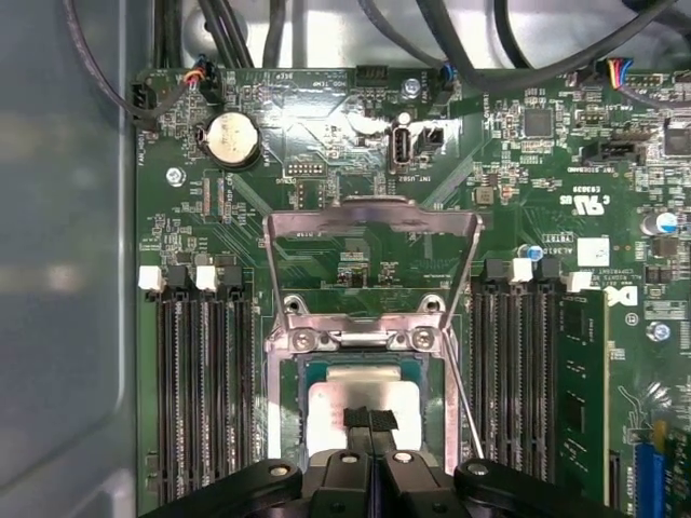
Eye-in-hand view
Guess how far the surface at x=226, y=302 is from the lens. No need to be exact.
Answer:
17 centimetres
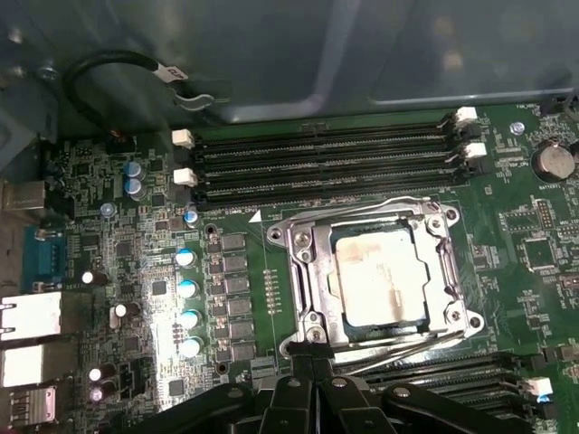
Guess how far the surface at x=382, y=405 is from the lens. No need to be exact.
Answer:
11 centimetres
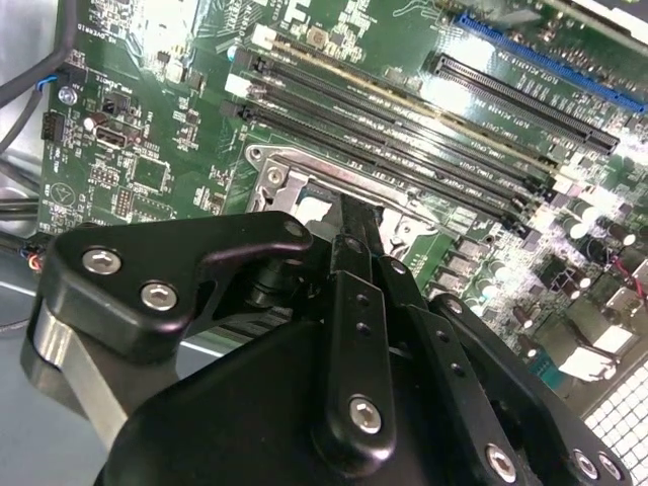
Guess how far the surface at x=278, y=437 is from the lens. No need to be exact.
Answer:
6 centimetres
